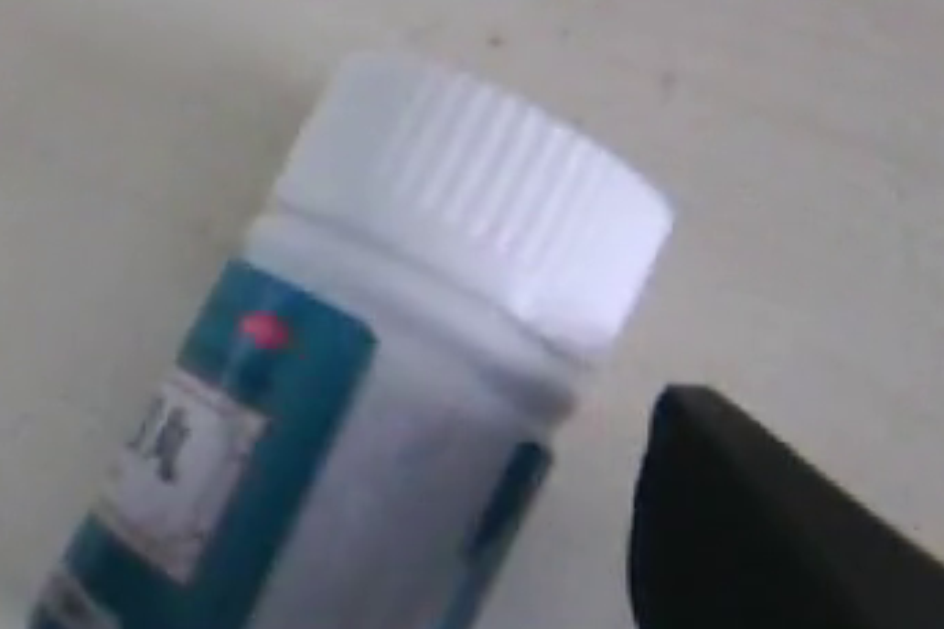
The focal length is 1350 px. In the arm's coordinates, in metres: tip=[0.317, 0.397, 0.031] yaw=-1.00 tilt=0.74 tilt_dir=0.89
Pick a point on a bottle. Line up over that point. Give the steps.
Bottle: pixel (314, 468)
Spot straight below the gripper: (288, 481)
Error right in the image ≈ 0.005 m
Error up in the image ≈ 0.000 m
Image right, in the arm's axes = (cos(yaw), sin(yaw)) = (cos(-1.00), sin(-1.00)) = (0.540, -0.841)
Image up, in the arm's axes = (-sin(yaw), cos(yaw)) = (0.841, 0.540)
Move = error right × image right + error up × image up = 0.005 × (0.540, -0.841) + 0.000 × (0.841, 0.540) = (0.003, -0.004) m
Target = tip + move = (0.317, 0.397) + (0.003, -0.004) = (0.320, 0.393) m
Distance to move = √(0.003² + (-0.004)²) = 0.005 m
Lined up to begin with (within 0.02 m)? 0.005 < 0.02, so yes
